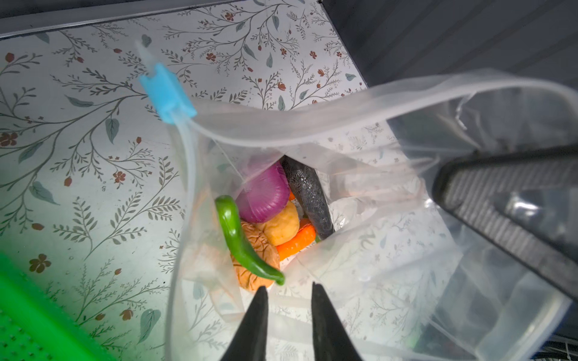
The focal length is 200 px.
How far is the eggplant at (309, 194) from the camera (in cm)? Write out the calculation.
Real size ≈ 3.6 cm
Edges: (297, 200), (322, 188)
Apparent size = √((322 − 297)² + (200 − 188)²) = 28 px
Depth = focal length × real size ÷ apparent size = 200 × 3.6 ÷ 28 = 25.7 cm
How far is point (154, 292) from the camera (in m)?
0.248
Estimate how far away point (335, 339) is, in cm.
6.3
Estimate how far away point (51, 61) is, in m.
0.251
